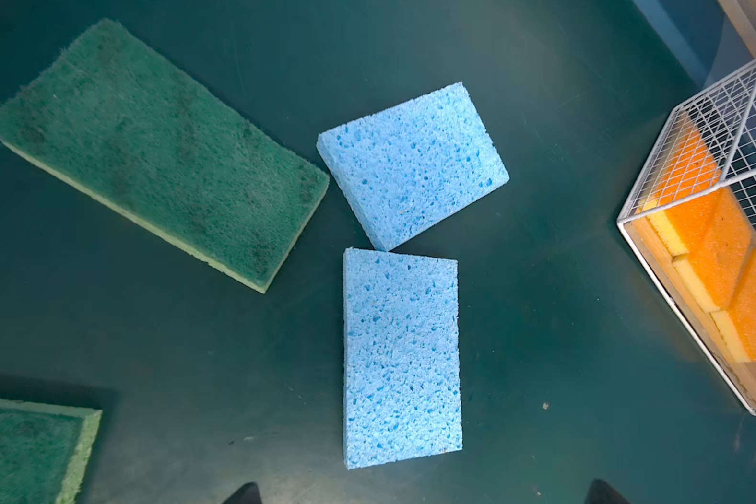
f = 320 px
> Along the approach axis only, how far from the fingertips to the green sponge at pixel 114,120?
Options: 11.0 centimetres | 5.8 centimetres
11.0 centimetres
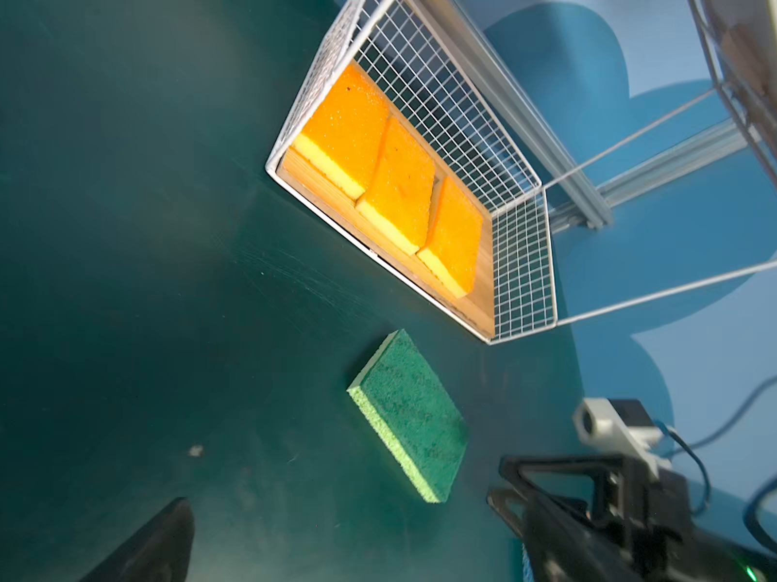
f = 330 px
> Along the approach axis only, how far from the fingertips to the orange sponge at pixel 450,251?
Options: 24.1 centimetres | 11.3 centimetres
24.1 centimetres
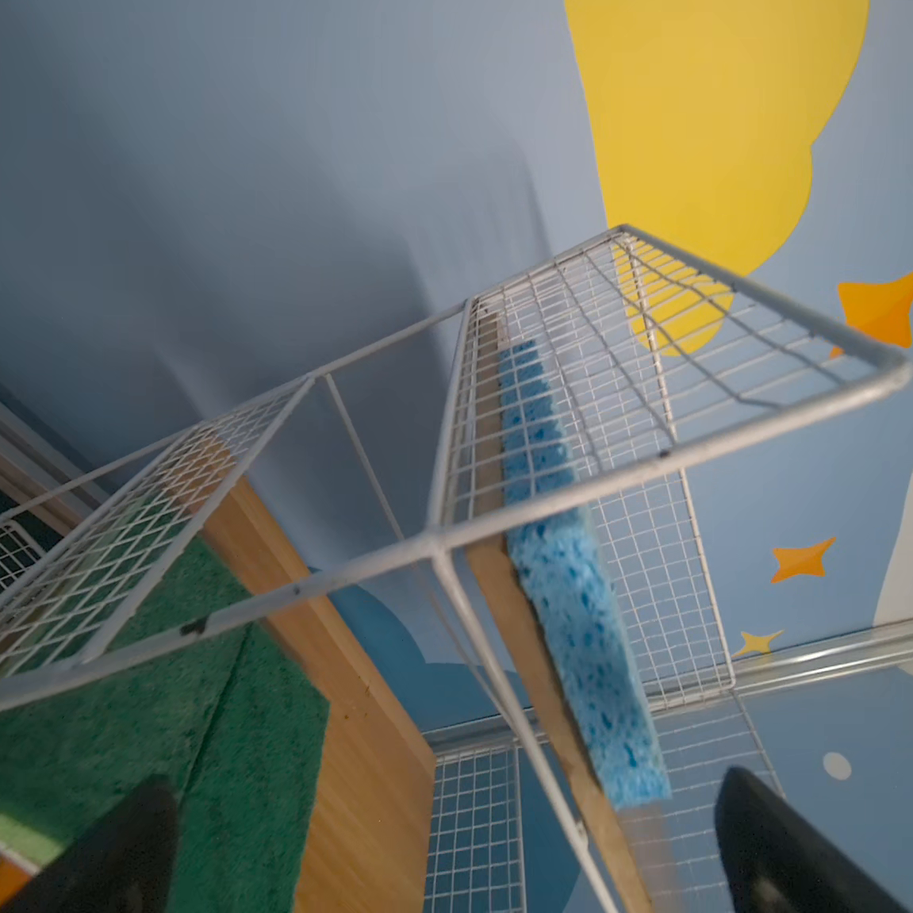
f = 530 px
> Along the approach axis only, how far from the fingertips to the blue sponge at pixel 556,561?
2.3 centimetres
